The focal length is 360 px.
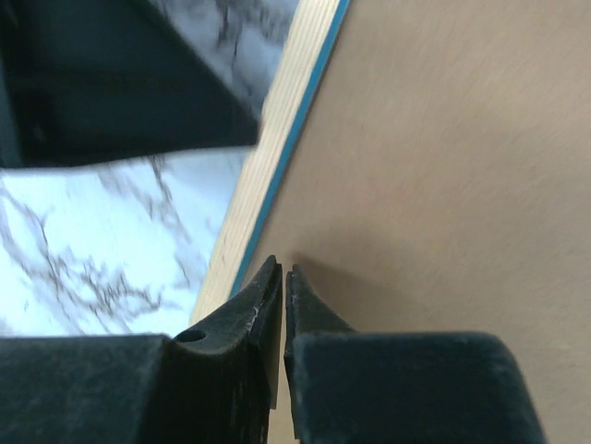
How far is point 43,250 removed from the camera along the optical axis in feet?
0.760

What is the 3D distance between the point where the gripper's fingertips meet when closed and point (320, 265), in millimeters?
19

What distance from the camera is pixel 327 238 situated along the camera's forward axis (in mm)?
157

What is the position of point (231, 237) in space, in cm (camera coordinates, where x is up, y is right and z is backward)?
(-0.6, -3.0, -16.0)

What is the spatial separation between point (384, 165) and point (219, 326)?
92mm

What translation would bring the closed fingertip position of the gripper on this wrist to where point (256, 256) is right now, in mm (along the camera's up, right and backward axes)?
(5, -14, -20)

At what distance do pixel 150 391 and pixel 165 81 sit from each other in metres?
0.111

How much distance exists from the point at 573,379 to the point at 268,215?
13.7 centimetres

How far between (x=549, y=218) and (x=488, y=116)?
0.042 metres

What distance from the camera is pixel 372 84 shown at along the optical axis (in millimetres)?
138

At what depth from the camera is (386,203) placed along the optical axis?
14.5 cm

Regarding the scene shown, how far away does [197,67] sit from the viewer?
0.120 m

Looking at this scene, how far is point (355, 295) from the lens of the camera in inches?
6.20

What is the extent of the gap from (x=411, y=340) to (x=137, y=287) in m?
0.209

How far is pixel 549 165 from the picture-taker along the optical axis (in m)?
0.124

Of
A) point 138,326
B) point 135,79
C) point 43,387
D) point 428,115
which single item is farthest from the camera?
point 138,326

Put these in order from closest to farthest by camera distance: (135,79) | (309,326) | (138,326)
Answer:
(309,326) < (135,79) < (138,326)

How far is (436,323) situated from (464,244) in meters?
0.035

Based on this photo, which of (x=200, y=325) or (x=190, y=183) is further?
(x=190, y=183)

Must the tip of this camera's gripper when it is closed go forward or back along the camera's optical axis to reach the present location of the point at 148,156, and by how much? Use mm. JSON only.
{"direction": "back", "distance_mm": 27}

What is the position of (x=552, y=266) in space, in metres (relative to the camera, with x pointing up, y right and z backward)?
(-0.015, 0.092, -0.130)

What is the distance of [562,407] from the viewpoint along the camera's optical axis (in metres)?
0.139

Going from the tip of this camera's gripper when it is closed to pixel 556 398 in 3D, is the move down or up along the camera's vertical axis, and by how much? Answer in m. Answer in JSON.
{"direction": "down", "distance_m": 0.048}

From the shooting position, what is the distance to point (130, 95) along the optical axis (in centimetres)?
11.3

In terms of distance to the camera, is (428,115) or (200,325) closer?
(200,325)

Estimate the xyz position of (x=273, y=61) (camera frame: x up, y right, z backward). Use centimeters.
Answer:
(7.2, -1.1, -15.9)

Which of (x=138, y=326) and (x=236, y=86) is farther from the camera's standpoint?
(x=138, y=326)
